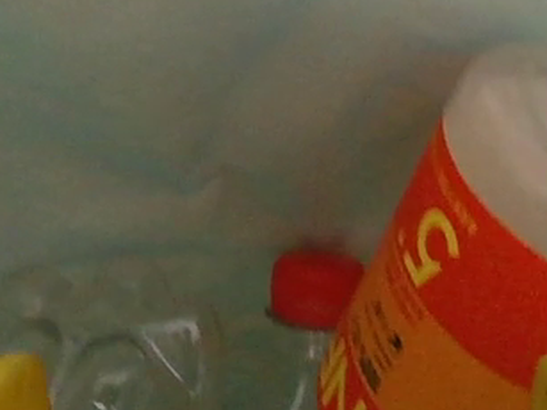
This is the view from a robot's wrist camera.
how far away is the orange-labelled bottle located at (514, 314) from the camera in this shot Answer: 4.3 inches
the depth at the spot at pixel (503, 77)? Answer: 4.8 inches
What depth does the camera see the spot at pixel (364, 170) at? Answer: 6.9 inches
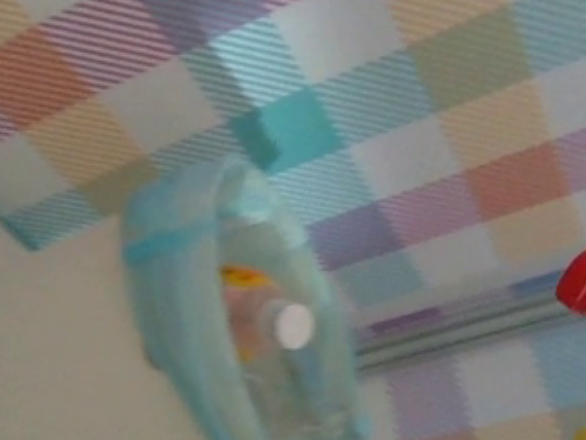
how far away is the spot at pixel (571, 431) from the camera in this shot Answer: 35.1 inches
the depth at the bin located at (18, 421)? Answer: 18.3 inches
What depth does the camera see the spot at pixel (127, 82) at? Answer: 26.3 inches
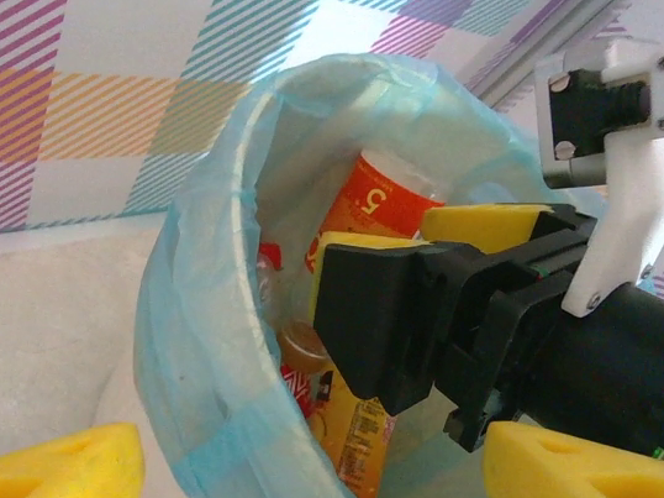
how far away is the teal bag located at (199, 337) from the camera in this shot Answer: 5.2 inches
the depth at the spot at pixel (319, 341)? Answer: 13.4 inches
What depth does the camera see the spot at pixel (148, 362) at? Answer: 6.0 inches
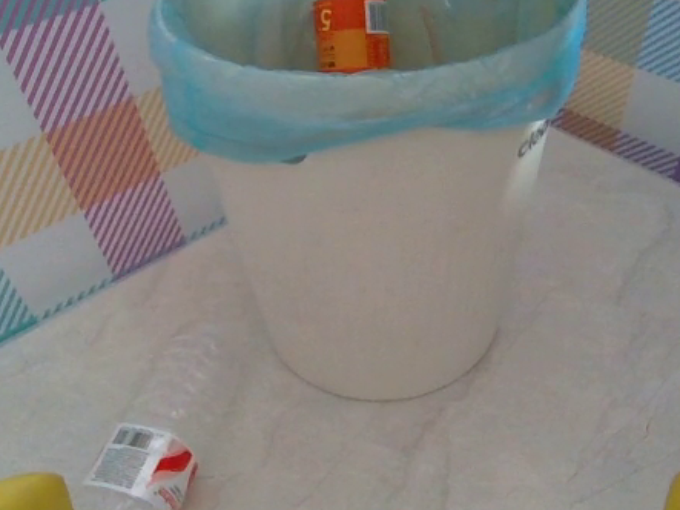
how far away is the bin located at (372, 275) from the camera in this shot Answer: 15.1 inches
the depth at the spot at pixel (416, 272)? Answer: 15.1 inches
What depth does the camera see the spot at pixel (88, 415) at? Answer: 20.4 inches
